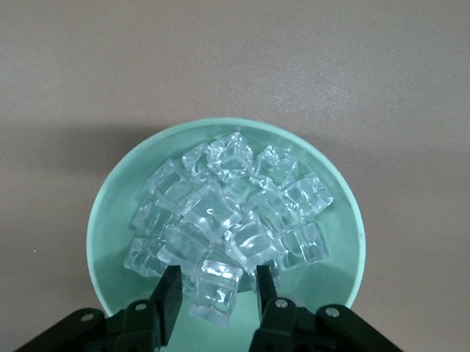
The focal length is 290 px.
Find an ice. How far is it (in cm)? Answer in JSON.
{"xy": [230, 159], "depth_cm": 15.0}
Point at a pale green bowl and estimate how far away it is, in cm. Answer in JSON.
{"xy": [332, 280], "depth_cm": 14.6}
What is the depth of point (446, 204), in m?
0.186
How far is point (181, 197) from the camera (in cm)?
15.8
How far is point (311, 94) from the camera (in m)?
0.175
